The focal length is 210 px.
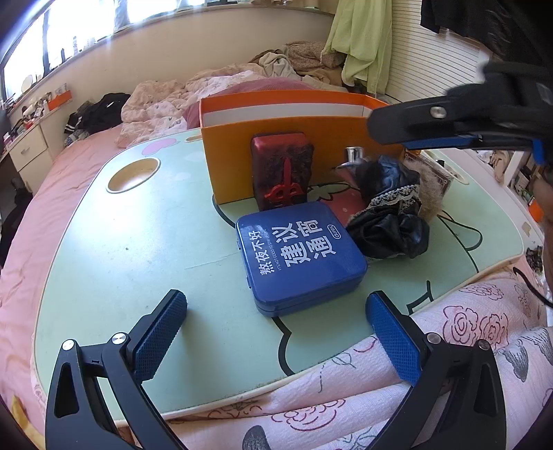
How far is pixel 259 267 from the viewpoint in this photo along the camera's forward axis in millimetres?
109

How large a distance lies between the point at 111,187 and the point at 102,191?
0.57 inches

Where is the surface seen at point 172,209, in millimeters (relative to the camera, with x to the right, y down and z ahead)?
(-90, -20, 172)

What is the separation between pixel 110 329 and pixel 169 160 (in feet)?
0.676

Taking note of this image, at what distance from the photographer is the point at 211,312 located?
113 mm

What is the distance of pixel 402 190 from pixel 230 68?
1.180 m

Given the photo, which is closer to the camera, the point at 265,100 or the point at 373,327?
the point at 373,327

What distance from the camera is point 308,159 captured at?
13.6cm

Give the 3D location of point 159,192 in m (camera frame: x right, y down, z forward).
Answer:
(-0.116, -0.041, 0.190)

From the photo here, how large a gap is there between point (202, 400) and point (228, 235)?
11.0 centimetres

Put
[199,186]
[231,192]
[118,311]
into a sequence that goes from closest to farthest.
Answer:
[118,311] → [231,192] → [199,186]

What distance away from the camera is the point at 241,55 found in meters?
0.970

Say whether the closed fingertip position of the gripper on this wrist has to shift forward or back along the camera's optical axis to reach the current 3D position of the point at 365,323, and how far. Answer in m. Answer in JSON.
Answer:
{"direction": "back", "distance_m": 0.023}

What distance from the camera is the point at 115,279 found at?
0.405ft

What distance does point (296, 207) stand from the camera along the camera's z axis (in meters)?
0.136

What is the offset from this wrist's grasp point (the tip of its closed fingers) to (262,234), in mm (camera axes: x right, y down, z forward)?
(-7, -34, -8)

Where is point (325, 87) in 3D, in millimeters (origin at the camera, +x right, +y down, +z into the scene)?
(269, -777, 932)

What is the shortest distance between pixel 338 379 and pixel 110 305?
0.148 m

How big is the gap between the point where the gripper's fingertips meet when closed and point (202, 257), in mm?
53

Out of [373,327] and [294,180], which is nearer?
[373,327]

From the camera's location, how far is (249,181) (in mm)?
165

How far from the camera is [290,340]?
0.103 meters

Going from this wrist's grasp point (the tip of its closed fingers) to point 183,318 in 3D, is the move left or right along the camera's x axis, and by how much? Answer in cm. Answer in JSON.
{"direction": "left", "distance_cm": 5.1}

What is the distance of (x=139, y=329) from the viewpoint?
0.070m

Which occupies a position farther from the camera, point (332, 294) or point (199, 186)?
point (199, 186)

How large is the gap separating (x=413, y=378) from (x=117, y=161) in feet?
1.296

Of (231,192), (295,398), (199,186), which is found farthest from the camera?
(199,186)
